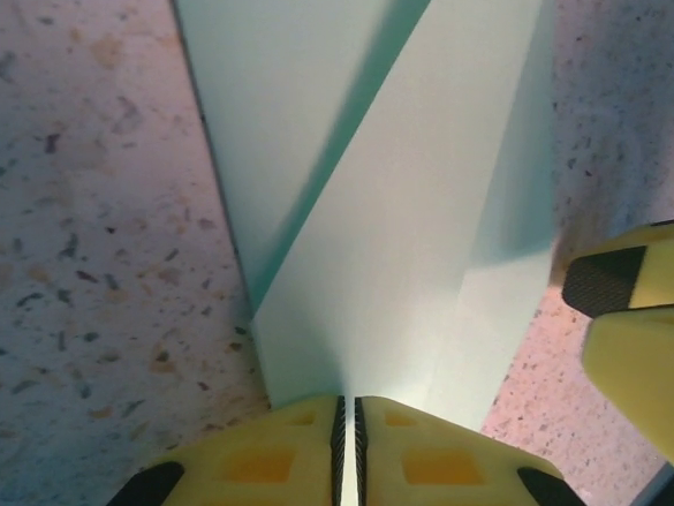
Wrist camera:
The spot at (180, 446) is how far from the camera?
Answer:
8.2 centimeters
The spot at (468, 174) is how far from the camera?
Answer:
10.7 centimeters
The spot at (149, 89) is how far from the camera?
Answer:
6.4 centimeters
